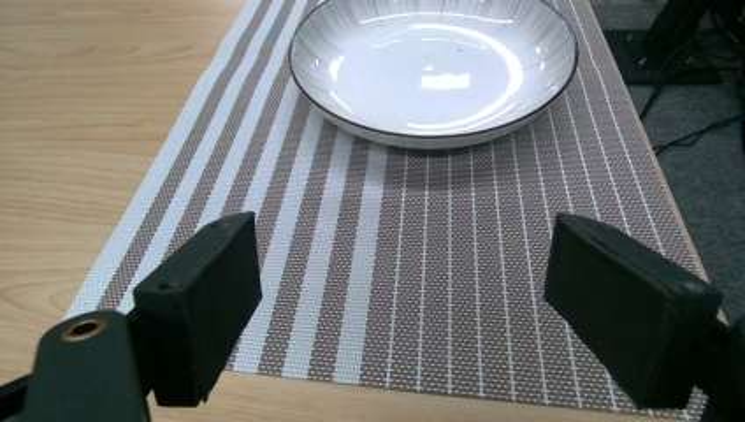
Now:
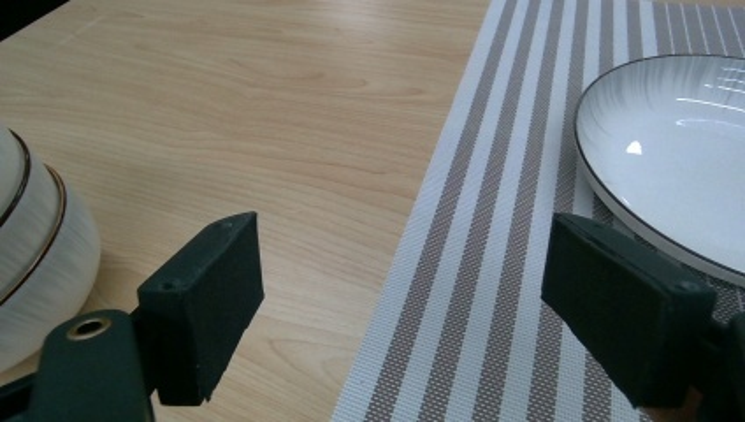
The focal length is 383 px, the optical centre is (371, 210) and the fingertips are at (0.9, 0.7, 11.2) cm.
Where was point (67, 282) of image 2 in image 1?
out of view
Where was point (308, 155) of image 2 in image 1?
[68, 122]
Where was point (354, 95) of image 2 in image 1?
[123, 61]
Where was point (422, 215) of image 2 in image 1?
[168, 152]
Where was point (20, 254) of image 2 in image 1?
out of view
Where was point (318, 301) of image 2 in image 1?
[56, 246]
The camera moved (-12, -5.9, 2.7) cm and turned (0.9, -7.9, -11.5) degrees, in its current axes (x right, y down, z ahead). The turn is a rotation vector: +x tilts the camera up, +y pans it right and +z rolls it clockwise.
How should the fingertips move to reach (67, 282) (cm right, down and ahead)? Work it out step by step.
In image 1: out of view, so can't triangulate
Depth ≈ 17.8 cm
Right of the camera ≈ -14.3 cm
Down from the camera ≈ 3.4 cm
Offset = (right, down, depth) - fingertips = (-14.3, 3.4, 17.8) - (0.9, 0.7, 11.2) = (-15.2, 2.7, 6.6) cm
Between the fingers? no
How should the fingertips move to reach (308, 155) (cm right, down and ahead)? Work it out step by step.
In image 1: (68, 122)
Lens distortion: small
Without the rotation = (68, 122) rotated by (-0.9, 7.9, 11.5) degrees = (167, 87)
Disparity in x = 167 - 308 = -141 px
Pixels from centre = 167 - 371 = -204 px
Depth = (focal length · move right - pixels from centre · move ahead) / disparity = (383 · (-12) - (-204) · 2.7) / (-141) = (-4596 - (-550.8)) / (-141) = -4045.2 / (-141) = 28.7 cm
Right of the camera = (x - centre x) · depth / focal length = (308 - 371) · 28.7 / 383 = -4.7 cm
Down from the camera = (y - centre y) · depth / focal length = (155 - 210) · 28.7 / 383 = -4.1 cm
Offset = (right, down, depth) - fingertips = (-4.7, -4.1, 28.7) - (0.9, 0.7, 11.2) = (-5.6, -4.8, 17.5) cm
Between the fingers? no
